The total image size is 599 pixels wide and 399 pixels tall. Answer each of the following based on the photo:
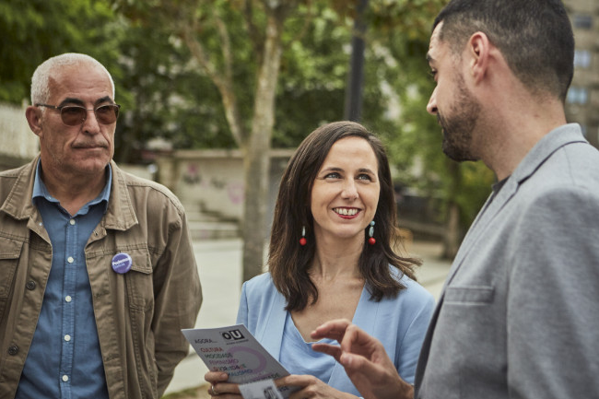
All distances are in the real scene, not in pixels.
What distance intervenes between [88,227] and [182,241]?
416 mm

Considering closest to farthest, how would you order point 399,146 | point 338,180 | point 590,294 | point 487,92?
point 590,294, point 487,92, point 338,180, point 399,146

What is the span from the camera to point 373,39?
31.8 ft

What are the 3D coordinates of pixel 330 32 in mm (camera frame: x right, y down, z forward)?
(1154, -6236, 30373)

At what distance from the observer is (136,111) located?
106 ft

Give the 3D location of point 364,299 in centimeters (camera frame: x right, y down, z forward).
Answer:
(25, 37, 308)

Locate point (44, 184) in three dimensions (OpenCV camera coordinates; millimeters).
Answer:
(-990, -58, 3219)

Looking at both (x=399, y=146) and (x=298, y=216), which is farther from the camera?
(x=399, y=146)

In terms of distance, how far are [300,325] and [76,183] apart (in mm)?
1030

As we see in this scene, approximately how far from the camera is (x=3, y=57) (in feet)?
69.7

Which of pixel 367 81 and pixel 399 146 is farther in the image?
pixel 399 146

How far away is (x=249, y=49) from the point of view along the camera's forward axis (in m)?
28.9

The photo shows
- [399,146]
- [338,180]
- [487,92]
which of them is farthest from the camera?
[399,146]

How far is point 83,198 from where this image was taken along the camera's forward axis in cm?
325

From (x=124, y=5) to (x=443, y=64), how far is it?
7413 millimetres

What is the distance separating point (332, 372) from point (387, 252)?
62 centimetres

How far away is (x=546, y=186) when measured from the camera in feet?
5.49

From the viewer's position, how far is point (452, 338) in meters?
1.81

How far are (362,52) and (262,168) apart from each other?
1.76 m

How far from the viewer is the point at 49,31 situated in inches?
842

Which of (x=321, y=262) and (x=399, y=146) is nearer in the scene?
(x=321, y=262)

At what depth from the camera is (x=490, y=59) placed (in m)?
1.92

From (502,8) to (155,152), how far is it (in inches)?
1247
